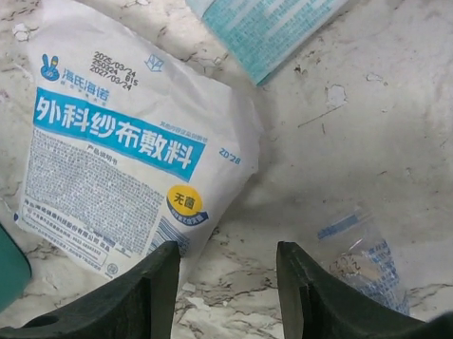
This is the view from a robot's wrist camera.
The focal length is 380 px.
How far to the left or right of where the gripper is pointing is the white gauze packet at x=144, y=148, in millimetres? Roughly is fine. Digits only. Count right as positive.
Answer: -31
Left/right offset of the pale blue packet at x=263, y=15 with respect to the end effector, in millimetres? Roughly is fine. Digits only. Positive means right.
Answer: 13
What is the depth gap between the gripper fingertips and the white gauze packet at x=144, y=148, along the approach direction only, in millimetres? Roughly is fine. Digits only.
Answer: 26
The pale blue packet at x=263, y=15: still ahead of the fingertips after they advance 60 millimetres in the direction they face?
Answer: no
